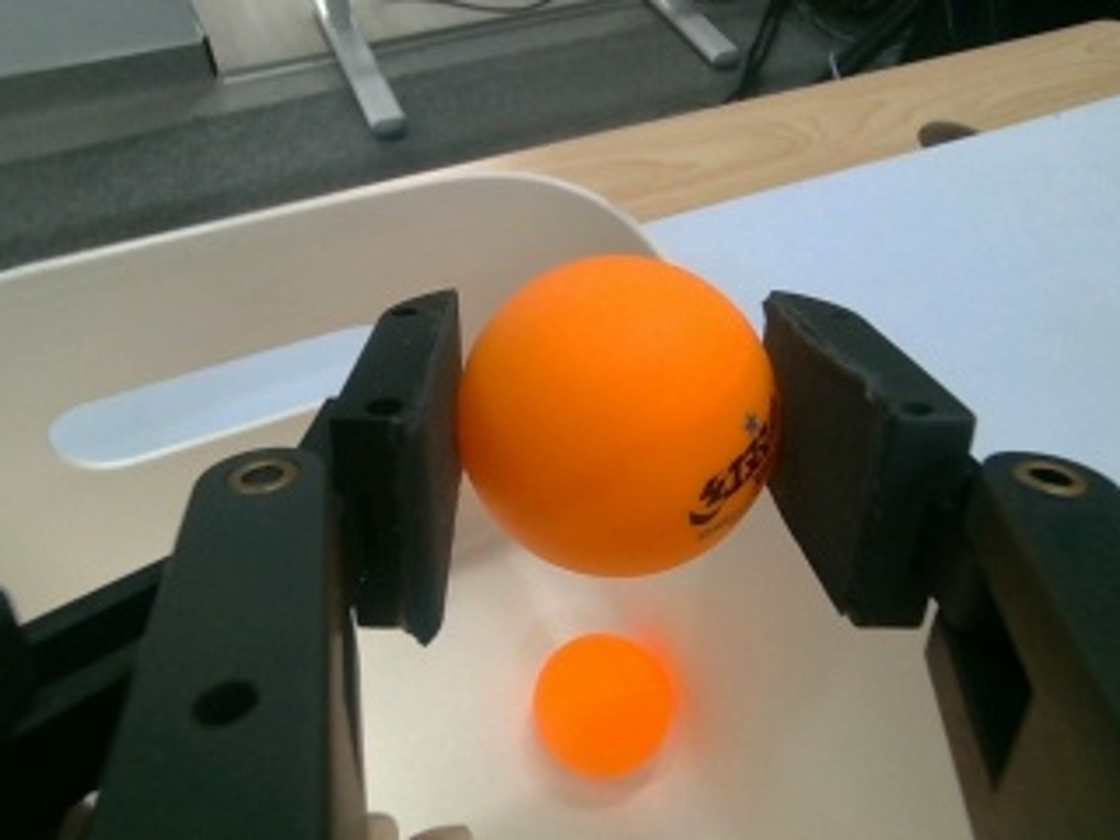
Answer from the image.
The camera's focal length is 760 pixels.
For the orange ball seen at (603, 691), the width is 4.1 centimeters.
